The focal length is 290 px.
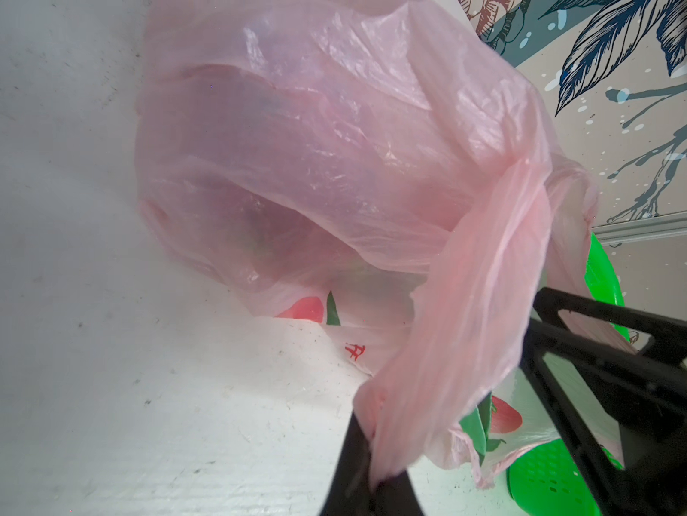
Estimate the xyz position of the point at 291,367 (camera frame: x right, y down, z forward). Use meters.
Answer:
(-0.033, 0.068, 0.198)

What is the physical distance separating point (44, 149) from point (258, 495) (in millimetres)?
197

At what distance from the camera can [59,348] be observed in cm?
13.6

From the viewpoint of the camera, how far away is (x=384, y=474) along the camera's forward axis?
0.066 m

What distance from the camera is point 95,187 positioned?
0.149m

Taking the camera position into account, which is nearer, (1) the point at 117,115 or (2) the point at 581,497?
(1) the point at 117,115

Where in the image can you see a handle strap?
(470, 312)

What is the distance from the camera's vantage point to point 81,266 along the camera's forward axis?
143 mm

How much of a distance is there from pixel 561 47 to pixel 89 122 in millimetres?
638

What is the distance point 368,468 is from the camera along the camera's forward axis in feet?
0.226

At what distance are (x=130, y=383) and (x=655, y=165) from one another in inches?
36.28

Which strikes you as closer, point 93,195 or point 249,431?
point 93,195

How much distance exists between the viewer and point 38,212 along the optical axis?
0.136m

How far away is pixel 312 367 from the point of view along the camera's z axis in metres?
0.207

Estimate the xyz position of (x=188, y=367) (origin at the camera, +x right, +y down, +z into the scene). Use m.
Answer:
(-0.081, 0.054, 0.163)

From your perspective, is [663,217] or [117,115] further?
[663,217]

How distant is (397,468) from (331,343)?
15.3cm

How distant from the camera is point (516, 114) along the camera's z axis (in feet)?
0.306
